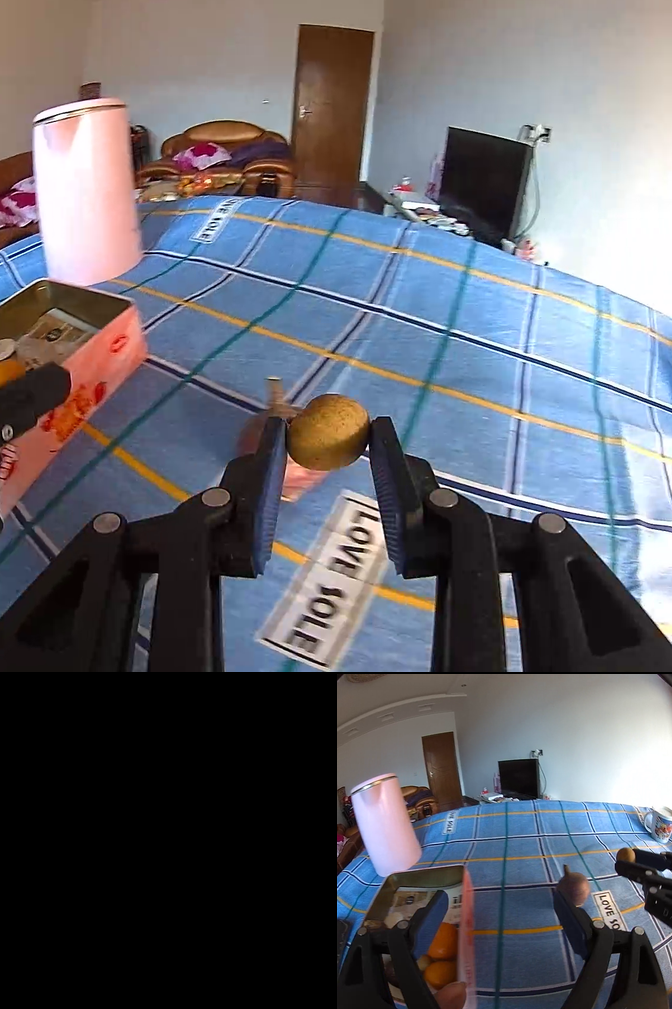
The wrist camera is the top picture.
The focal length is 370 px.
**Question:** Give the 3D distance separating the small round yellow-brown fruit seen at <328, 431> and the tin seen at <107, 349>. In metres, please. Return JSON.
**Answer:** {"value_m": 0.194}

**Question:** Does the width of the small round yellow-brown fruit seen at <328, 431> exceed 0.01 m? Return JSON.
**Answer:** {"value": true}

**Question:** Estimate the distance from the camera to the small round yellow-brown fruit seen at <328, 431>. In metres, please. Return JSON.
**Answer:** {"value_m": 0.107}

